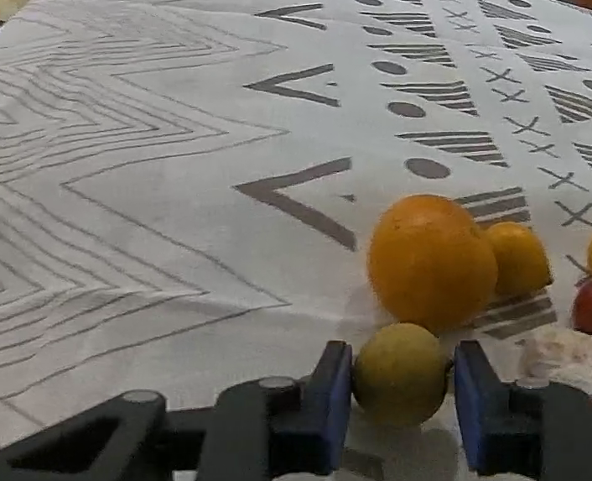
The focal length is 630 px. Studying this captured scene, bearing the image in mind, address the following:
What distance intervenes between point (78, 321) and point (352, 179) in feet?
0.372

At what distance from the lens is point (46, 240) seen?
196 millimetres

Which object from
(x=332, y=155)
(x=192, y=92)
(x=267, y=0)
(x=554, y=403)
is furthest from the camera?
(x=267, y=0)

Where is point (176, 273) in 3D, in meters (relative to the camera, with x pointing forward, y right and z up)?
(0.193, -0.038, -0.010)

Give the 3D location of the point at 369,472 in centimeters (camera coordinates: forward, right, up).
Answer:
(15.5, 1.8, -6.1)

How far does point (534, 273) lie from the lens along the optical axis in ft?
0.660

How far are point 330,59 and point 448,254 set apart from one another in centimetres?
16.9

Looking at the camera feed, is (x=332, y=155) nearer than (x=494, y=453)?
No

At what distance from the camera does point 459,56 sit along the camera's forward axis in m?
0.336

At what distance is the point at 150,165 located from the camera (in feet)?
0.747

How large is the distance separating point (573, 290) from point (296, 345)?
107 mm

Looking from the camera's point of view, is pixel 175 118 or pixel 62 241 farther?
pixel 175 118

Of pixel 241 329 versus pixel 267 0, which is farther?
pixel 267 0

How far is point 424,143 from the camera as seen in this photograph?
0.260 m

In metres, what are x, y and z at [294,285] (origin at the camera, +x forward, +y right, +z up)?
(0.197, -0.001, -0.014)

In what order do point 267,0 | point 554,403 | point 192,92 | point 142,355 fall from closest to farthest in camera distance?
point 554,403 < point 142,355 < point 192,92 < point 267,0

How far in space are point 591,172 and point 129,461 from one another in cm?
24.7

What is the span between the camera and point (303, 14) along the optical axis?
0.350m

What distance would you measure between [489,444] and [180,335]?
0.343 feet

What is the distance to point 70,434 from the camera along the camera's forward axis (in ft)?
0.287

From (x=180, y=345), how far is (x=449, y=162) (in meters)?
0.138

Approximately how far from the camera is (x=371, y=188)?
23.1 cm

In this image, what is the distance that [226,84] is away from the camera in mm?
280
